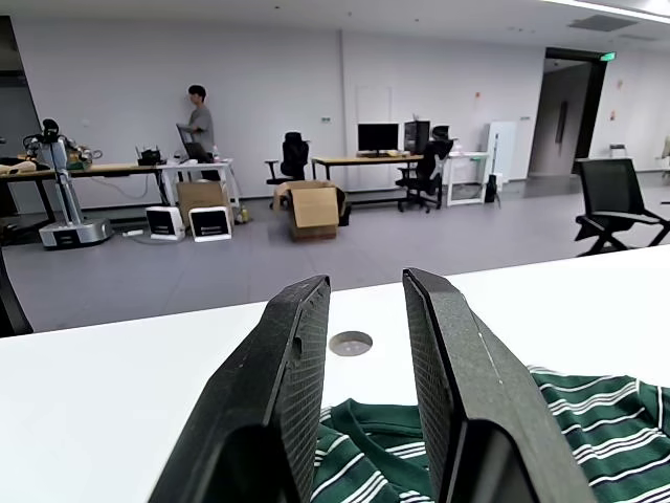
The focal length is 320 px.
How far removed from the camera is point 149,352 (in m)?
0.390

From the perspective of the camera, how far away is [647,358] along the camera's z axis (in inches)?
14.13

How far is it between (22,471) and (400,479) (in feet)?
1.007

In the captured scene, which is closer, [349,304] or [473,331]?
[473,331]

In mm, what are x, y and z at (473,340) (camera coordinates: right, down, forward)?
(25, 14, 63)

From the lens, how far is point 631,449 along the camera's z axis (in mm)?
249

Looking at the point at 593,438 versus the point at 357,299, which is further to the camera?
the point at 357,299

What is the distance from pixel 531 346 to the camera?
1.260ft

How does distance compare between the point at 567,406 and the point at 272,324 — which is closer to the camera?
the point at 272,324

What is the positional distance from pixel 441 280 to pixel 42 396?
441mm

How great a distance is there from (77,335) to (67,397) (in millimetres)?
129

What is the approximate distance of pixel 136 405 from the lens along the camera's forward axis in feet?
1.044

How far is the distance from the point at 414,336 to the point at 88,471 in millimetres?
323

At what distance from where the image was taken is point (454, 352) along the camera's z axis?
0.198 ft

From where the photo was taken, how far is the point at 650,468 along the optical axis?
0.234 metres

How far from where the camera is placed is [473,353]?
0.060m

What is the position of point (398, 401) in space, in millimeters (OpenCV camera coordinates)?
(50, 130, 310)

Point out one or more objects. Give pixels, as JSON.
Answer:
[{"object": "dark monitor", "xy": [377, 135]}, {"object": "cardboard box", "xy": [313, 209]}, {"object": "long desk", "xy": [341, 161]}, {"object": "black office chair", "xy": [292, 157]}, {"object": "round grey cable port", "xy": [350, 343]}, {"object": "grey office floor", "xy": [418, 236]}]
